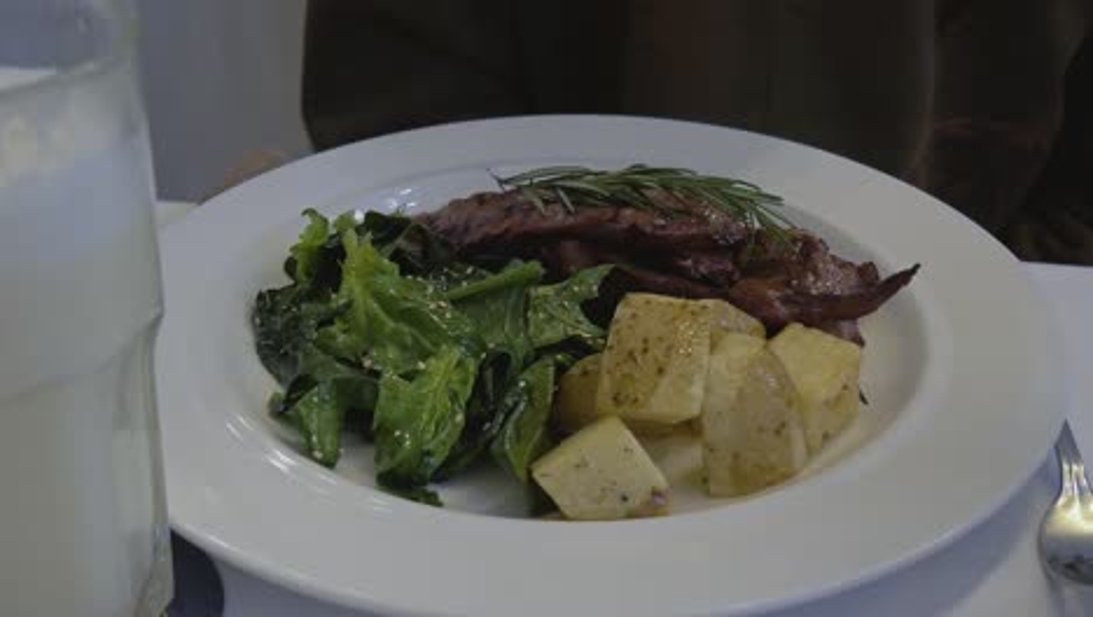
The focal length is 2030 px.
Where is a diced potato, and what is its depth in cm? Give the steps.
Position in the image: (750, 419)
Endpoints: (746, 335), (753, 491)
Size in pixels = √((753 − 746)² + (491 − 335)²) = 156 px
True size ≈ 4.4 cm
Depth = focal length × true size / size in pixels = 2030 × 4.4 / 156 = 57.3 cm
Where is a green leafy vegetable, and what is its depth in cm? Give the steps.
Position in the image: (416, 351)
Endpoints: (253, 314), (589, 351)
Size in pixels = √((589 − 253)² + (351 − 314)²) = 338 px
True size ≈ 10.5 cm
Depth = focal length × true size / size in pixels = 2030 × 10.5 / 338 = 63.1 cm
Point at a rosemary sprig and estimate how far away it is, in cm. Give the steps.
Position in the image: (650, 192)
Endpoints: (496, 178), (781, 204)
Size in pixels = √((781 − 496)² + (204 − 178)²) = 286 px
True size ≈ 9.8 cm
Depth = focal length × true size / size in pixels = 2030 × 9.8 / 286 = 69.6 cm
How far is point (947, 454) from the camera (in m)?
0.557
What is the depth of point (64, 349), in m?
0.460
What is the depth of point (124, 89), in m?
0.458
